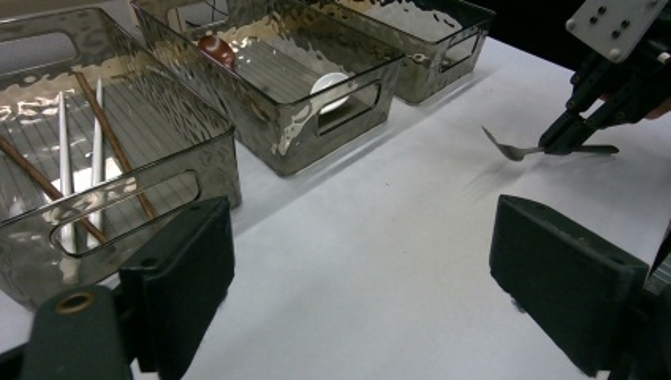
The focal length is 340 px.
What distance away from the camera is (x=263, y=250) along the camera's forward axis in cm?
25.4

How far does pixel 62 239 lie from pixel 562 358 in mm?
342

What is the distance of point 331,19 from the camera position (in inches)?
14.79

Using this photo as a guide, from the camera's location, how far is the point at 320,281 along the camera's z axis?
242 millimetres

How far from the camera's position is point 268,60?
448 millimetres

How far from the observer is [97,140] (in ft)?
1.01

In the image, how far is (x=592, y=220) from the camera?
1.004 ft

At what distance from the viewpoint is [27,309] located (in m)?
0.20

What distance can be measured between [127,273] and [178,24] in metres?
0.44

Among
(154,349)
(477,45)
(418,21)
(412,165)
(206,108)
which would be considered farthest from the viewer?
(418,21)

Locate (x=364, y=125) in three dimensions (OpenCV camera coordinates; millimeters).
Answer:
(30, -66, 351)

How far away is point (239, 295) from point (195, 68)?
222 millimetres

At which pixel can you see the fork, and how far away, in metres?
[510,151], 0.332 metres

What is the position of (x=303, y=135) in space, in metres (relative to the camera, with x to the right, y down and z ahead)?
(-0.027, -0.046, 0.286)

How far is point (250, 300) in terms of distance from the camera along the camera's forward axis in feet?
0.75

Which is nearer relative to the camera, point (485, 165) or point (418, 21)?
point (485, 165)

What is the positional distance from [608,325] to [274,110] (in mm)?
233

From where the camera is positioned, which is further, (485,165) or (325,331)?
(485,165)
